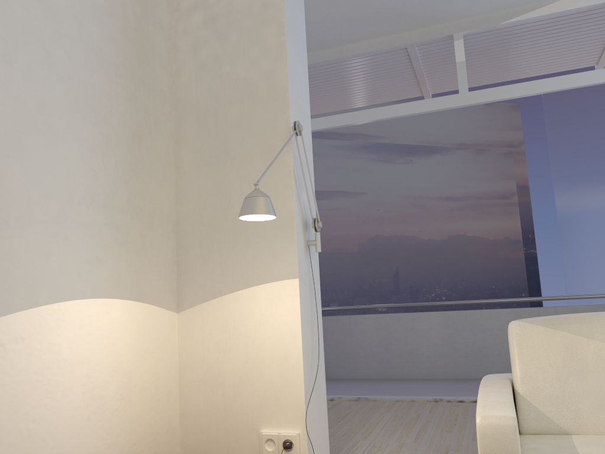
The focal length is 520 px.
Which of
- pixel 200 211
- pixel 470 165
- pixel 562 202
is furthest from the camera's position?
pixel 470 165

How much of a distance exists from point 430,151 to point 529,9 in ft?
19.5

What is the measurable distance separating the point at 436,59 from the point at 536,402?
436 centimetres

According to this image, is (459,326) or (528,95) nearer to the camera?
(528,95)

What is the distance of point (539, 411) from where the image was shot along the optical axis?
219cm

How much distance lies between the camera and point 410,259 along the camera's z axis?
1025 cm

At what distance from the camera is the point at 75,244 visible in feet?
7.18

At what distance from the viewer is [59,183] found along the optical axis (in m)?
2.14

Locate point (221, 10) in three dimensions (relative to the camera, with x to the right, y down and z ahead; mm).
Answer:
(-458, -1229, 2974)

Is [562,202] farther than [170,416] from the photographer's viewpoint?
Yes

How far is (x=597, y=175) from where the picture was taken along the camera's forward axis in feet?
15.0

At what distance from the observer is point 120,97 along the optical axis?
256 centimetres

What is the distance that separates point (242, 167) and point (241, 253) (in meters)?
0.46

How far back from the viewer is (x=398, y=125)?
11120 mm

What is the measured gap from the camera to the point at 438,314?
5.94 m

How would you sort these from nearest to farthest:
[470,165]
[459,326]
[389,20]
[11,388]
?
1. [11,388]
2. [389,20]
3. [459,326]
4. [470,165]

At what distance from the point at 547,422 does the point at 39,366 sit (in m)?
2.03

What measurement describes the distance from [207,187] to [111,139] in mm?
589

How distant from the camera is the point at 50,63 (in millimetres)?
2155

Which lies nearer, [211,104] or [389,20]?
[211,104]

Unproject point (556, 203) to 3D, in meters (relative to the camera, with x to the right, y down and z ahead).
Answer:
(2.26, -0.21, 4.66)

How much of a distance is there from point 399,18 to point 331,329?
3.54 metres

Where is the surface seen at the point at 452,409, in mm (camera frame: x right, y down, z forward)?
(1264, 1544, 4423)
